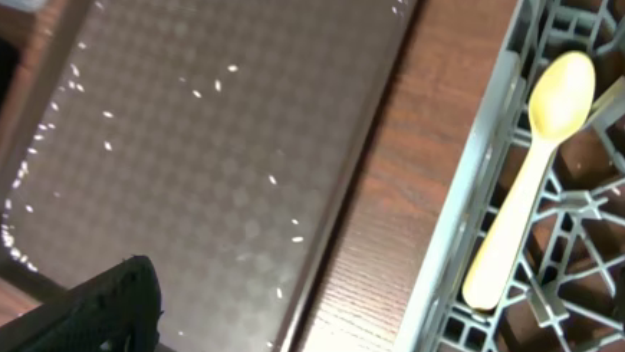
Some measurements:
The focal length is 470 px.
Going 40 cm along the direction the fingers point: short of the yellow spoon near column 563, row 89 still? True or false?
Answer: False
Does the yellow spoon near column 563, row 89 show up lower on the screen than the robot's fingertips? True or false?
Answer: False
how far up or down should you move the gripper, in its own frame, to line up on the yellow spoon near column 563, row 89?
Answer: 2.2 cm down
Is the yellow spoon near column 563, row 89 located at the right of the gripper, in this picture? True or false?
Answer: True
